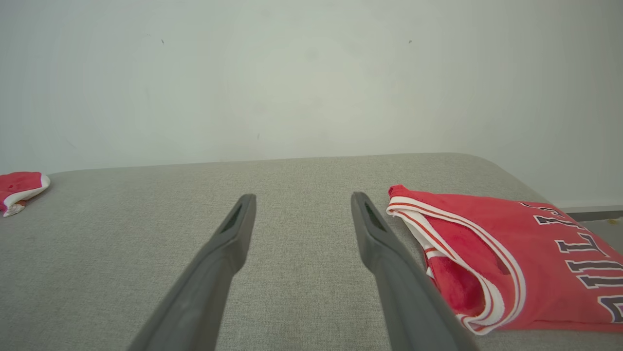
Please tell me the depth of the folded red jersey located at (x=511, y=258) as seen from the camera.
approx. 19.0 cm

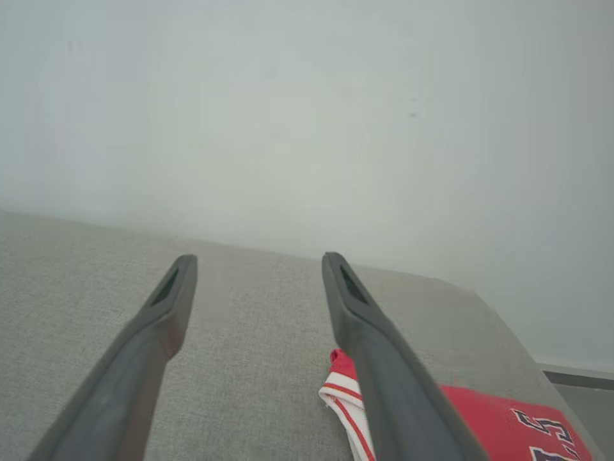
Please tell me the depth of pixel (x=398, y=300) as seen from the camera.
approx. 40.1 cm

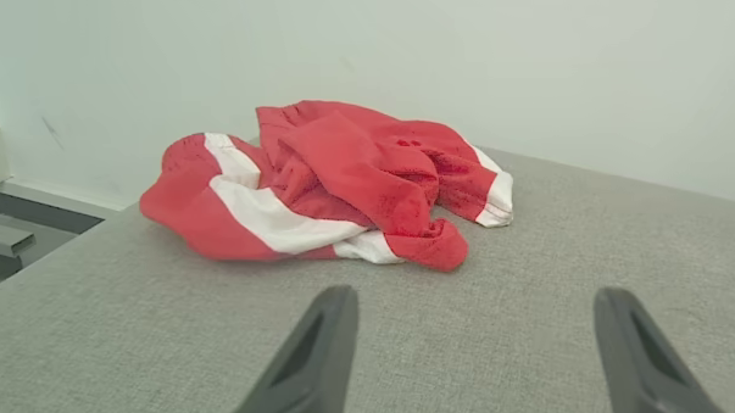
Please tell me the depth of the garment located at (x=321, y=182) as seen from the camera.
approx. 35.5 cm

